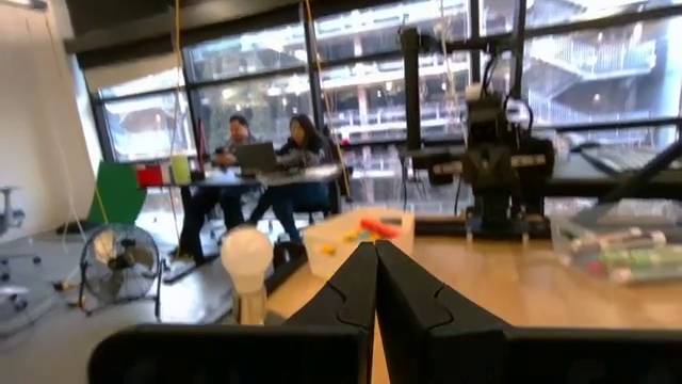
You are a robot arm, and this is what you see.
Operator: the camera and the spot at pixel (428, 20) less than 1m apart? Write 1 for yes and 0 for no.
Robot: 0
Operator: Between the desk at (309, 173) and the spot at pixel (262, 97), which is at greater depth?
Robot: The spot at pixel (262, 97).
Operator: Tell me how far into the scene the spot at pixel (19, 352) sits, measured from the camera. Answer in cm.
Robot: Looks like 197.4cm.
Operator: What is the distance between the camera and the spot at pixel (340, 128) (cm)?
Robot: Its depth is about 309.6cm.
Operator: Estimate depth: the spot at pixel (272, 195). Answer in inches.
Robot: The spot at pixel (272, 195) sits about 95.8in away.
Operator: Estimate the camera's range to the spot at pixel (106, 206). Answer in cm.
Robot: The spot at pixel (106, 206) sits about 305.3cm away.
